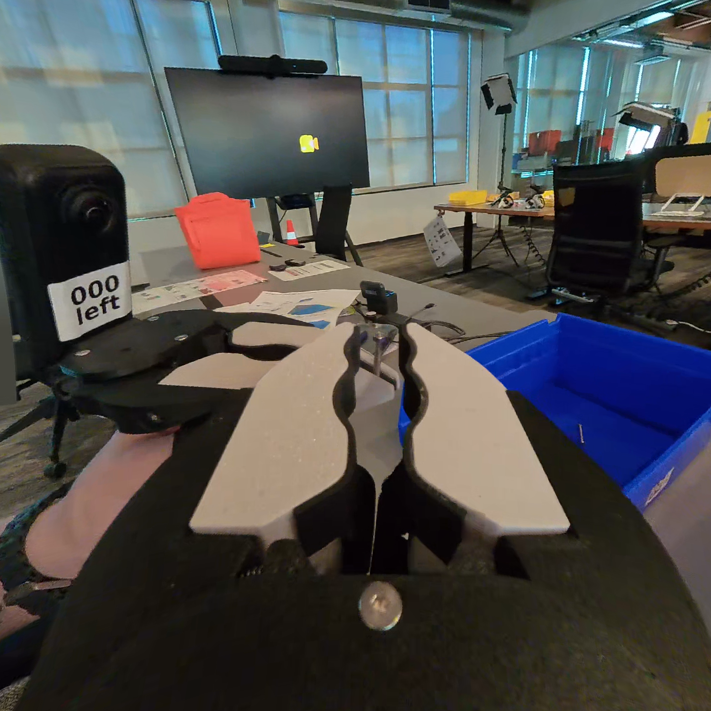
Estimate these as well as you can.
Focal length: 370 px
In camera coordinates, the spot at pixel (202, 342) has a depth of 18.9cm.
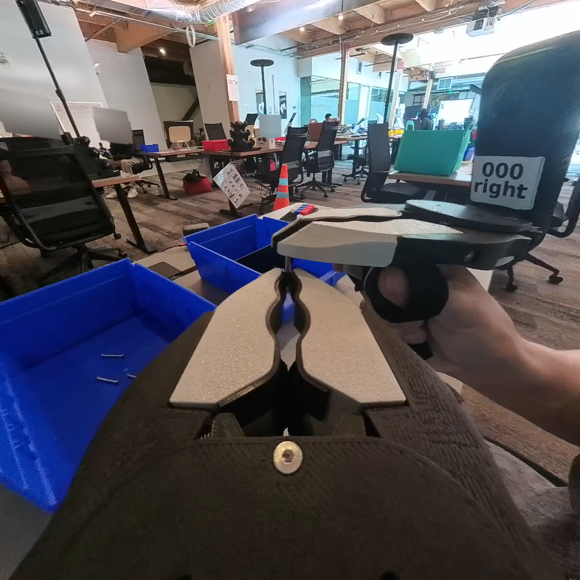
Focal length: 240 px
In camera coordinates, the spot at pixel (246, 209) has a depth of 357.7cm.
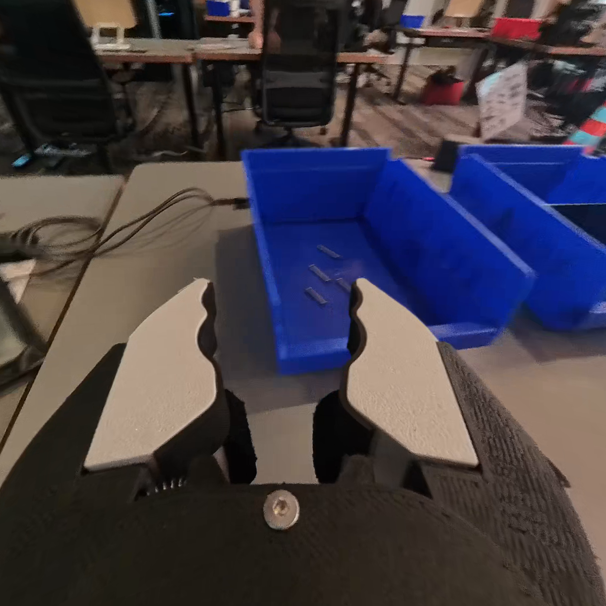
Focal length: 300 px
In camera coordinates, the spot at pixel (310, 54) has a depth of 175.6cm.
